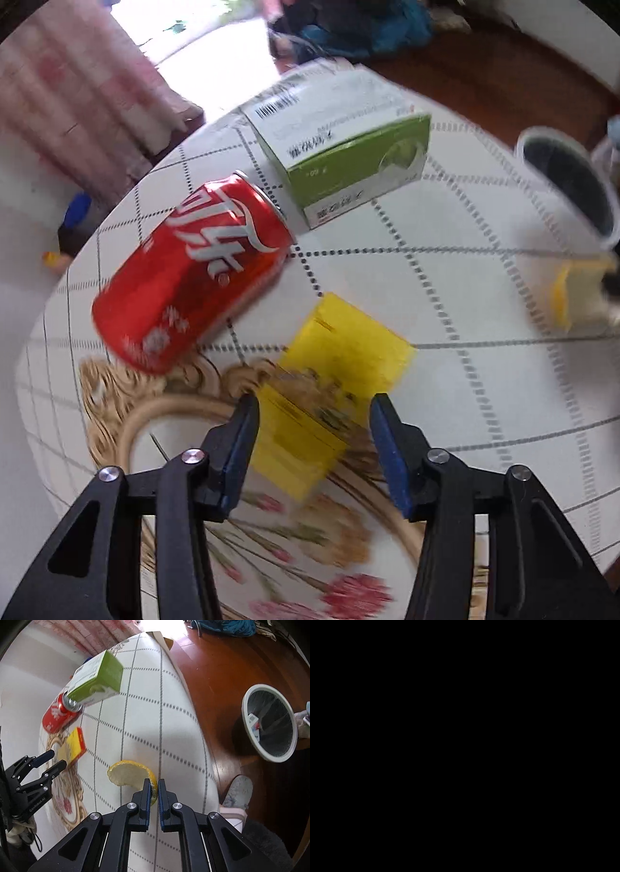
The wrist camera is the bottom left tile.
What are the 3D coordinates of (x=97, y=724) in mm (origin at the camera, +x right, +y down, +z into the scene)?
(-93, -44, 178)

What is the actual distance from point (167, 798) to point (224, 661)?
0.821m

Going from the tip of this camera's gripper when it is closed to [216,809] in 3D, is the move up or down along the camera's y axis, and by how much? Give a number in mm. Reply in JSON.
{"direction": "down", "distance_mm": 30}

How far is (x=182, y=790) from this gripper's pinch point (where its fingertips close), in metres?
0.031

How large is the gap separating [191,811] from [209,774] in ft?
0.205

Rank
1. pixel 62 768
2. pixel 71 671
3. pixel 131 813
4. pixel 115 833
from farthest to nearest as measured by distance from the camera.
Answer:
pixel 71 671 > pixel 62 768 > pixel 131 813 > pixel 115 833

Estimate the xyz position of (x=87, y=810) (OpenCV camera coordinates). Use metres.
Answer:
(-0.120, 0.106, 0.174)

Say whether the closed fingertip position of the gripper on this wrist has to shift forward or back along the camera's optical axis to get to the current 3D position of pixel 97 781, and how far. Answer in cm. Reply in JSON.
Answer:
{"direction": "forward", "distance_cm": 3.8}

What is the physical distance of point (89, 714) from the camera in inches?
7.45

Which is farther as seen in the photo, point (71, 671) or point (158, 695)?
point (71, 671)

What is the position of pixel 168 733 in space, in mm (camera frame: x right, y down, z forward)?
(16, -21, 136)

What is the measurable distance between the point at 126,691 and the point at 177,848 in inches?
9.26

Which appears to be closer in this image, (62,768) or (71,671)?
(62,768)

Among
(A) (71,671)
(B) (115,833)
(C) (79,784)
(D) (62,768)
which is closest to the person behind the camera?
(B) (115,833)

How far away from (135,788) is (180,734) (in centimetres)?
8.4

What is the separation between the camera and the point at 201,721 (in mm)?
516

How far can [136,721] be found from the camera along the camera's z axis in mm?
152

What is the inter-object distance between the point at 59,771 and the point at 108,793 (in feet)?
0.307

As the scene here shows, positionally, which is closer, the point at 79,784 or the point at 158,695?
the point at 158,695

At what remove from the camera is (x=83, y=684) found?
129 mm

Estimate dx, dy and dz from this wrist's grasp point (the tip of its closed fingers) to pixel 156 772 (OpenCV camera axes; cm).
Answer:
(0.1, -1.2, 0.7)

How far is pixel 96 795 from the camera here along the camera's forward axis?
0.547 ft

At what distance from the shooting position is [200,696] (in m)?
0.526

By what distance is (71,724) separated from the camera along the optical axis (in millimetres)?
211

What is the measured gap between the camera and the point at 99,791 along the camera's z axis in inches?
6.48

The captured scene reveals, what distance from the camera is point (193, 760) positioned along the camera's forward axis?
0.405 ft

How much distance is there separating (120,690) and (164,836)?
22.1 centimetres
